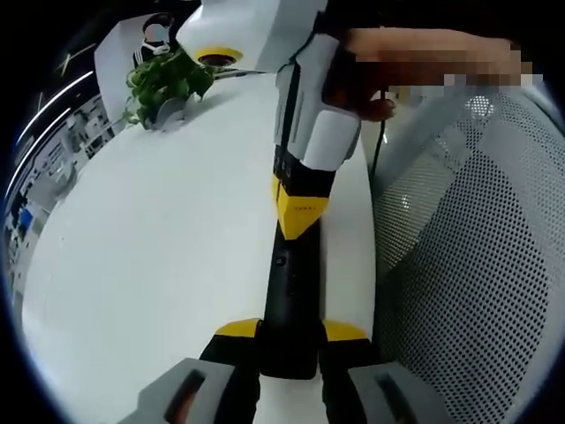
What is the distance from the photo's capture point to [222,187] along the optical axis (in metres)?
0.21

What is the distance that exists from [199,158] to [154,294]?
0.721 ft

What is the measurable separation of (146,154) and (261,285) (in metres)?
0.41

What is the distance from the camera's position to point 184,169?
24.8 centimetres

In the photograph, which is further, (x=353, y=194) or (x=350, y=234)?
(x=353, y=194)

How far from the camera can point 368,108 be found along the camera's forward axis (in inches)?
3.79

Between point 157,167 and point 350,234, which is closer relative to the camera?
point 350,234

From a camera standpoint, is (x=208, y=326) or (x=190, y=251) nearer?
(x=208, y=326)

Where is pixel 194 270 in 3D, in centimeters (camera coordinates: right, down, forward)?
(-8.7, 4.0, 14.8)

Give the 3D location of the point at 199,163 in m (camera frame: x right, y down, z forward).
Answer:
(-0.143, -0.095, 0.253)

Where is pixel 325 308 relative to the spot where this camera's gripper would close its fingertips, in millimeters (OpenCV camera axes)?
(27, 11, 3)

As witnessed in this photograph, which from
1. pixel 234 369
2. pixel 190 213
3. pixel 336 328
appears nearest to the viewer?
pixel 234 369

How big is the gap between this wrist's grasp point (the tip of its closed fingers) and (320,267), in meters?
0.04

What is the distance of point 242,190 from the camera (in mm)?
209

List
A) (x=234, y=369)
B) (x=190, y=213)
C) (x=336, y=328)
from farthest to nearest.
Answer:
1. (x=190, y=213)
2. (x=336, y=328)
3. (x=234, y=369)

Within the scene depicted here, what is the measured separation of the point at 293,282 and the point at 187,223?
0.443 feet

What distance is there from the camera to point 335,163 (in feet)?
0.28

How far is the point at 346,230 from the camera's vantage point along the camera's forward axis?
171 mm

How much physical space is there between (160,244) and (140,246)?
0.03 m

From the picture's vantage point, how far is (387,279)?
0.14 m

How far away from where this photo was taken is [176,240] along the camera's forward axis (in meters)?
0.17

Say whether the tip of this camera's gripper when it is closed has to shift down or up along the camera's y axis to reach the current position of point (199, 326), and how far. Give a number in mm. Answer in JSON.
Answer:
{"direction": "down", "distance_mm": 28}

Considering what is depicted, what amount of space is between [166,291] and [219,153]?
220mm

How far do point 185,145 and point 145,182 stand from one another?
11.4cm

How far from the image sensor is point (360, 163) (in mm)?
238

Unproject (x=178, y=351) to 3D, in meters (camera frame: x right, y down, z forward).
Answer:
(-0.090, 0.099, 0.103)

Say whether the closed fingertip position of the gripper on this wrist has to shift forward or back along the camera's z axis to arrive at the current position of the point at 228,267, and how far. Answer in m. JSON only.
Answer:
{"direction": "forward", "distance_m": 0.027}
